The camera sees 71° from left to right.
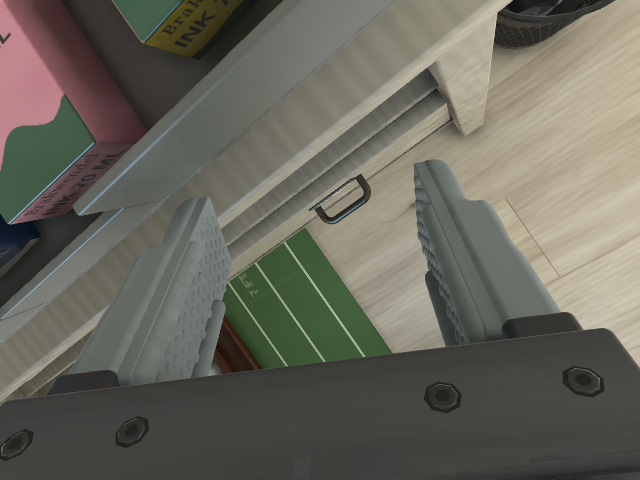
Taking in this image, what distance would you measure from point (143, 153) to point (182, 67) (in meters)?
0.052

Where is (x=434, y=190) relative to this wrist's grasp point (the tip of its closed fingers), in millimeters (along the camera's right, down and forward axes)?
(33, -5, -28)

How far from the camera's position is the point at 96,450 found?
6.2 cm

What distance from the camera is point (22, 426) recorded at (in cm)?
6.8

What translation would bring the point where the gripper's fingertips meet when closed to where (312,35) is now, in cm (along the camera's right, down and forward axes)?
(-0.1, -4.6, -3.4)

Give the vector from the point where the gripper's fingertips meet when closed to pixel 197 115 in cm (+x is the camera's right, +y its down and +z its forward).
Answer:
(-3.1, -2.5, -3.4)

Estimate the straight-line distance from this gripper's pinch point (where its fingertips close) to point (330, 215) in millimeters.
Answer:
855

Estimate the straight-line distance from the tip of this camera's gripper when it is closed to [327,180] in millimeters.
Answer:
353

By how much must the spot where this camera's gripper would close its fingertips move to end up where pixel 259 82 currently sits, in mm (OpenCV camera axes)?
(-16, -36, -28)

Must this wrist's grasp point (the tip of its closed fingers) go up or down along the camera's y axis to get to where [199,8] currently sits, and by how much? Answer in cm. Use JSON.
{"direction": "up", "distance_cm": 5.8}

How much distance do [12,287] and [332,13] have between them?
0.185 m

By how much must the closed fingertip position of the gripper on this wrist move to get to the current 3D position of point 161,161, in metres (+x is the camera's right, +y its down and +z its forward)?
(-0.046, -0.015, -0.020)

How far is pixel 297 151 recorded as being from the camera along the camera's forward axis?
0.230m

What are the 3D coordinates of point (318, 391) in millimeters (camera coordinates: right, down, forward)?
(0, 21, 63)

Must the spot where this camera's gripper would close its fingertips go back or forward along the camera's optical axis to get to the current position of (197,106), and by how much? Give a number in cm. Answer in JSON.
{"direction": "back", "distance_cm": 3.9}

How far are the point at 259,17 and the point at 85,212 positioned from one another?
8.2 centimetres

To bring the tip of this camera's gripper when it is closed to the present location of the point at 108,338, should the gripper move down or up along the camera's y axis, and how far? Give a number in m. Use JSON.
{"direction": "down", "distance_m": 0.029}

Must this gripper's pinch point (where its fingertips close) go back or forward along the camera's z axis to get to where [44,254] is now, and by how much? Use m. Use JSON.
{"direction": "forward", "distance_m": 0.040}

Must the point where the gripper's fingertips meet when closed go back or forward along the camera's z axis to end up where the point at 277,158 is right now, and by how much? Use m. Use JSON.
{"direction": "forward", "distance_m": 0.080}

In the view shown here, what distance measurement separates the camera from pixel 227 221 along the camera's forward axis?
10.61 inches
